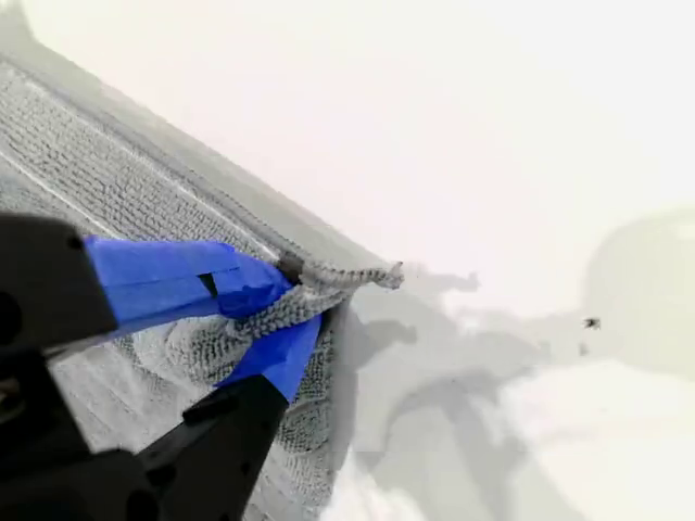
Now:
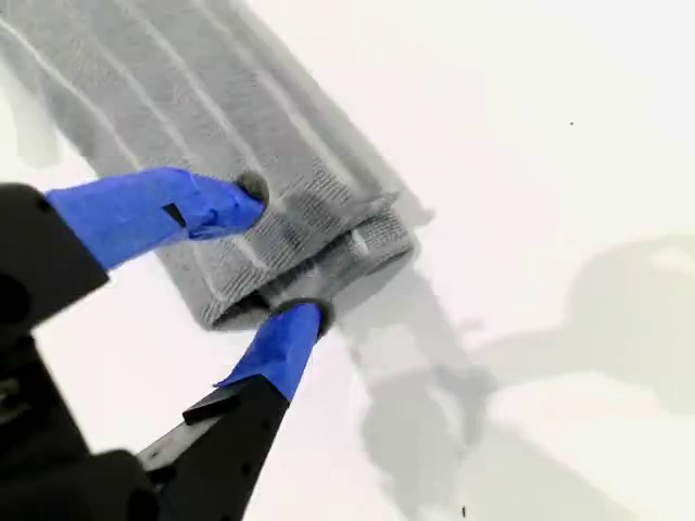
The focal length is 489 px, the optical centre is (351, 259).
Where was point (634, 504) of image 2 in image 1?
out of view
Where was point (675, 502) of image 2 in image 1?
out of view
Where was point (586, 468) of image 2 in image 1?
out of view
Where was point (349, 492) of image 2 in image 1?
out of view
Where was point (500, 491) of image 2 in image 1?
out of view
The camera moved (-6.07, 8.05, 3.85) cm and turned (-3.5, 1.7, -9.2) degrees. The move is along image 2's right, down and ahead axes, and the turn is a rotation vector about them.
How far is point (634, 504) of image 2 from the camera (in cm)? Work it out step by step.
Match in image 1: out of view, so can't triangulate
Depth ≈ 17.2 cm
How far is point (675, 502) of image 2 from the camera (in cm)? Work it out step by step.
Match in image 1: out of view, so can't triangulate
Depth ≈ 16.6 cm
